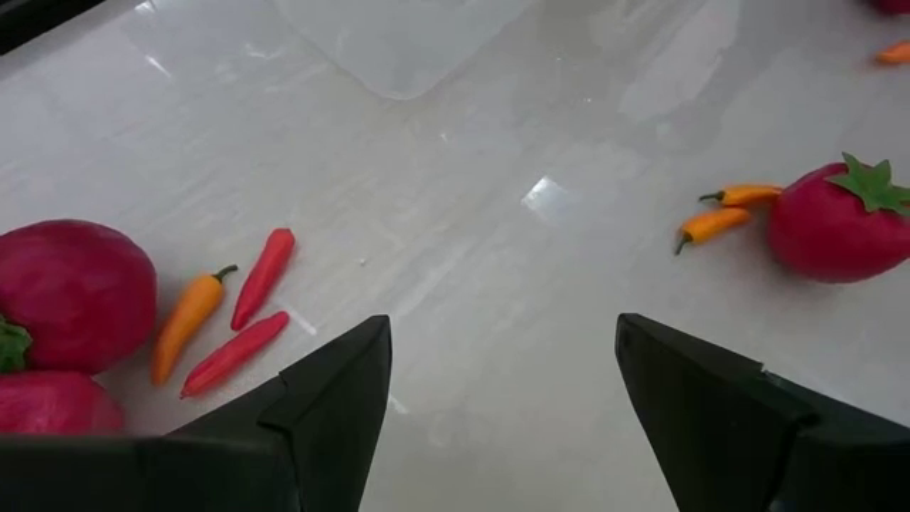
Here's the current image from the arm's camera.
Q: If a cursor that belongs on the small orange pepper located at x=741, y=194 sat on the red pepper located at x=225, y=360 instead, which way would it be off, left or right?
[A] left
[B] right
A: A
Q: A cursor meant for the red pepper located at x=225, y=360 was placed on the small orange pepper located at x=741, y=194 by mistake. Which direction, as seen in this photo, corrects it: left or right?
[A] left
[B] right
A: A
